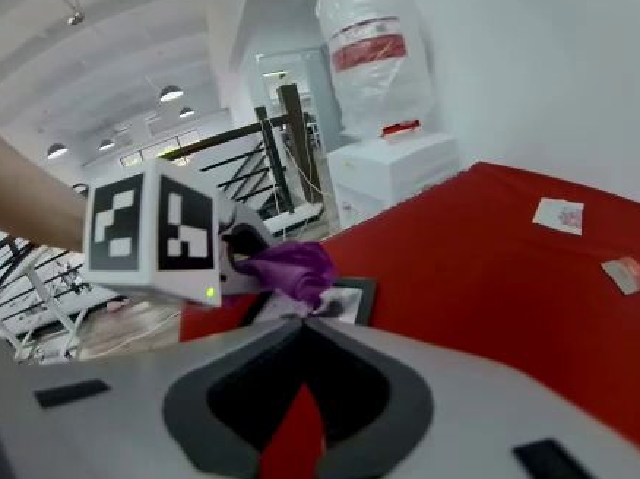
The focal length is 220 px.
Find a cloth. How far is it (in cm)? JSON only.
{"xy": [300, 269], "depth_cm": 21.5}
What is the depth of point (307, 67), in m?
3.810
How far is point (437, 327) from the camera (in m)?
0.194
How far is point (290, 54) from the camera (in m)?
3.644
